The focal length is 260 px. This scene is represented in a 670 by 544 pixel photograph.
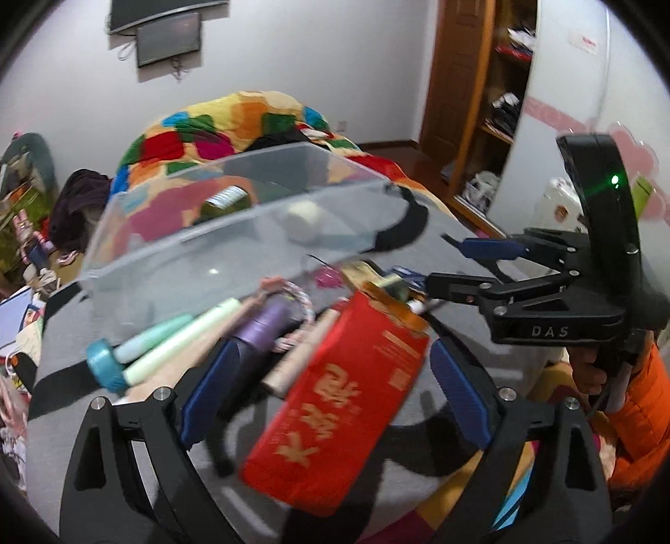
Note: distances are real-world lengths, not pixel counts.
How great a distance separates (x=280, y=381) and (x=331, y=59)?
2.029 m

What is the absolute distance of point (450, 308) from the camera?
0.199 m

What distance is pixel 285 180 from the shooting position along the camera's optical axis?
32.2 centimetres

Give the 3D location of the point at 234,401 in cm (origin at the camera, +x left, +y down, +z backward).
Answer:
(6.2, 8.0, -13.4)

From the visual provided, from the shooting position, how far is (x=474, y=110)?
102.9cm

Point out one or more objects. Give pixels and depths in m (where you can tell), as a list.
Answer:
- red box (335, 410): 0.116 m
- green bottle (226, 201): 0.253 m
- orange sleeve (641, 410)
- white roll (304, 218): 0.188 m
- clear plastic bin (235, 247)
- purple bottle (264, 322): 0.156 m

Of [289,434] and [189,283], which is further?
[189,283]

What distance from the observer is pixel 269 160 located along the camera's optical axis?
0.958 feet

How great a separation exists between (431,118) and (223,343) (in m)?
2.528

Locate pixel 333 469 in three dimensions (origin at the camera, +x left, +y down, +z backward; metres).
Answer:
(0.001, 0.098, -0.099)

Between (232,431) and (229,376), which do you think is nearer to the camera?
(229,376)

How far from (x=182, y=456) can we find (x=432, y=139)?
256.1 cm

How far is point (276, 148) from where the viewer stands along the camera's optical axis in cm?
29.2

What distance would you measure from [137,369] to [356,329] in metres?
0.150

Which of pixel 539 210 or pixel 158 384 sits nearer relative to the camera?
pixel 158 384

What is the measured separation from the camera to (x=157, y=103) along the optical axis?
1038 mm

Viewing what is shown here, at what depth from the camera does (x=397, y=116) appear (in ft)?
6.715

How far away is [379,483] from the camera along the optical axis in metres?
0.100
